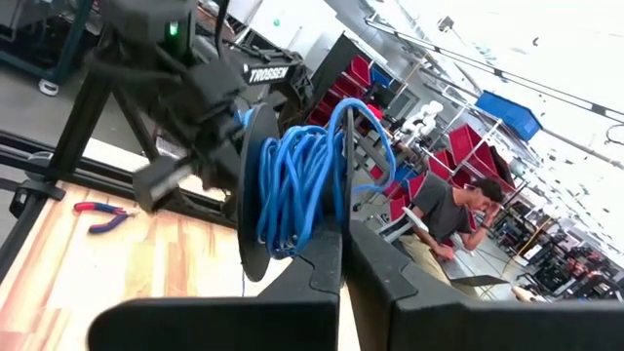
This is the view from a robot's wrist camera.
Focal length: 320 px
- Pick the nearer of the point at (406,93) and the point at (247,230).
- the point at (247,230)
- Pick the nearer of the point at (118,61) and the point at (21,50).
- the point at (118,61)
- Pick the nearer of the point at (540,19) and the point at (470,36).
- the point at (540,19)
